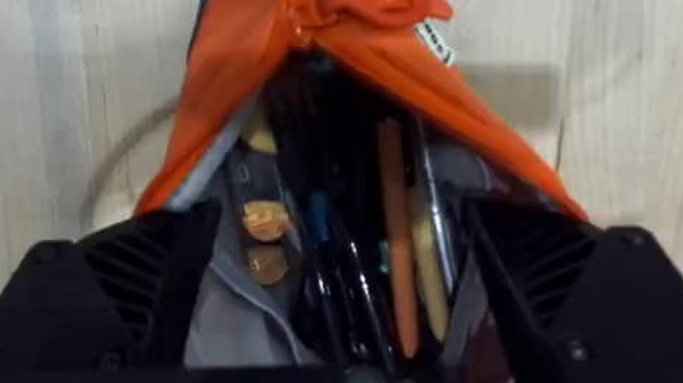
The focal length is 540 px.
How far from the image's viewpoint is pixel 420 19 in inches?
7.52

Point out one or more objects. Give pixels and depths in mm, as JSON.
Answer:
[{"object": "orange pen", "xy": [397, 243], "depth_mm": 231}]

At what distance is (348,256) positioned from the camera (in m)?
0.236

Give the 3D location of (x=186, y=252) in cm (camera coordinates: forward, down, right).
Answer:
(17.7, 2.0, -5.1)

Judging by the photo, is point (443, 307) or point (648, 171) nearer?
point (443, 307)

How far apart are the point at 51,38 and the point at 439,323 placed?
219mm

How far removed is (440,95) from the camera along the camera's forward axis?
174 mm

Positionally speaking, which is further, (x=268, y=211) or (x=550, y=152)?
(x=550, y=152)

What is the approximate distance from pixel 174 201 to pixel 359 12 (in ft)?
0.295

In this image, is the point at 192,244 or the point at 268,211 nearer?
the point at 192,244

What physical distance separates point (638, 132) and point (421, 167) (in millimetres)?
118

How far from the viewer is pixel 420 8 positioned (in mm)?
191

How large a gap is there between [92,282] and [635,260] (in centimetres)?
15.8

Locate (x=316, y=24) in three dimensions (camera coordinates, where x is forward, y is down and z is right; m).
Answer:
(0.167, -0.053, -0.008)

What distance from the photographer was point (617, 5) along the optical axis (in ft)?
0.803

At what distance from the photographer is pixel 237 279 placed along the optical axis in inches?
9.22

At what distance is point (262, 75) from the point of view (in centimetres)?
18.4

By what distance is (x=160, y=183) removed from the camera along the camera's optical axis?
18.6 cm
